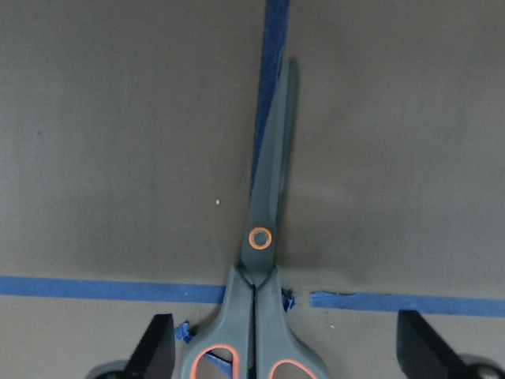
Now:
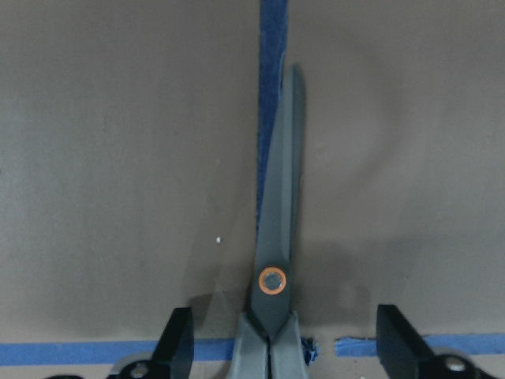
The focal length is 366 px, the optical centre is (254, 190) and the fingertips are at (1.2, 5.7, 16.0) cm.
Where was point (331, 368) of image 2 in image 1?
[305, 316]
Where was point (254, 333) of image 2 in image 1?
[242, 281]
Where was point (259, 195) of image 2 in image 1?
[254, 166]
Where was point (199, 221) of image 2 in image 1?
[202, 185]
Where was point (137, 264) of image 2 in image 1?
[149, 218]
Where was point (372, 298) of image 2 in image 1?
[344, 260]
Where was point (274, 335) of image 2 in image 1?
[259, 284]
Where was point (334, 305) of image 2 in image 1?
[312, 263]
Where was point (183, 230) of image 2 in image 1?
[189, 191]
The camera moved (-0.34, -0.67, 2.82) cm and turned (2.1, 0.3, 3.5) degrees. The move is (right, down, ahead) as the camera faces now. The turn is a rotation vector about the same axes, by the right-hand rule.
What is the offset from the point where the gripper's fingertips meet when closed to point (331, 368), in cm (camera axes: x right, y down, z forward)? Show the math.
Same point in image 1: (305, 316)
Lens distortion: small
Without the rotation = (305, 316) rotated by (-2.1, -0.3, -3.5) degrees = (312, 328)
Parallax in y = 328 - 368 = -40 px
Pixels from centre = 328 - 190 = 138 px
Depth = (focal length · move down - pixels from centre · move ahead) / parallax = (366 · (-0.67) - 138 · 2.82) / (-40) = (-245.22 - 389.16) / (-40) = -634.38 / (-40) = 15.9 cm
Right of the camera = (x - centre x) · depth / focal length = (331 - 254) · 15.9 / 366 = 3.3 cm
Down from the camera = (y - centre y) · depth / focal length = (368 - 190) · 15.9 / 366 = 7.7 cm
Offset = (right, down, depth) - fingertips = (3.3, 7.7, 15.9) - (1.2, 5.7, 16.0) = (2.1, 2.0, -0.1) cm
Between the fingers? no
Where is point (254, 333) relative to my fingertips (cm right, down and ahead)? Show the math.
Same point in image 1: (242, 281)
Lens distortion: small
Without the rotation = (242, 281) rotated by (-2.1, -0.3, -3.5) degrees = (246, 296)
Parallax in y = 296 - 333 = -37 px
Pixels from centre = 296 - 190 = 106 px
Depth = (focal length · move down - pixels from centre · move ahead) / parallax = (366 · (-0.67) - 106 · 2.82) / (-37) = (-245.22 - 298.92) / (-37) = -544.14 / (-37) = 14.7 cm
Right of the camera = (x - centre x) · depth / focal length = (254 - 254) · 14.7 / 366 = 0.0 cm
Down from the camera = (y - centre y) · depth / focal length = (333 - 190) · 14.7 / 366 = 5.7 cm
Offset = (right, down, depth) - fingertips = (0.0, 5.7, 14.7) - (1.2, 5.7, 16.0) = (-1.2, 0.0, -1.3) cm
Between the fingers? yes
